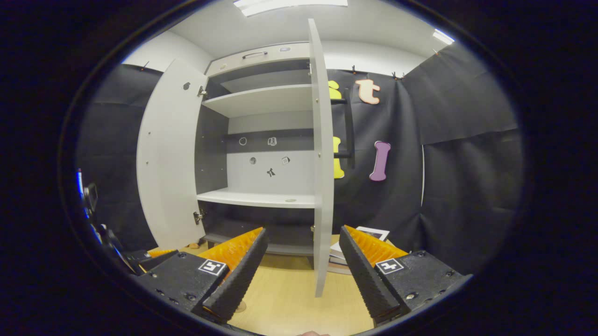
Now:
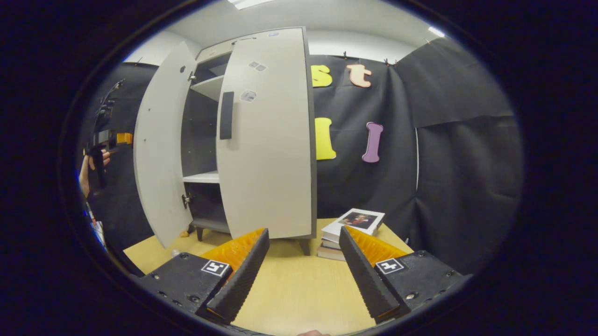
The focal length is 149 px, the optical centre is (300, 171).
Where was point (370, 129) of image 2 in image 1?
[378, 148]
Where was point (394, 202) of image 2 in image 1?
[399, 218]
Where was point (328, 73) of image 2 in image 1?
[337, 89]
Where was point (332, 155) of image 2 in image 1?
[341, 174]
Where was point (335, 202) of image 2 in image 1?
[342, 220]
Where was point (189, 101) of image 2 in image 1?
[202, 118]
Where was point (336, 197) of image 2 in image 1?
[343, 215]
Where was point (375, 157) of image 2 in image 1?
[382, 175]
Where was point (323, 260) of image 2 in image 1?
[330, 274]
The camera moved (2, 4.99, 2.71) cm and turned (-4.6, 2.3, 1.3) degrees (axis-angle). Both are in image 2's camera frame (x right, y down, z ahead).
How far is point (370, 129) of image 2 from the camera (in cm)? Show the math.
Same point in image 1: (378, 148)
Lens distortion: too large to triangulate
Estimated depth ≈ 85.7 cm
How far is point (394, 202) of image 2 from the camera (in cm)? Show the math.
Same point in image 1: (399, 218)
Lens distortion: too large to triangulate
Estimated depth ≈ 89.3 cm
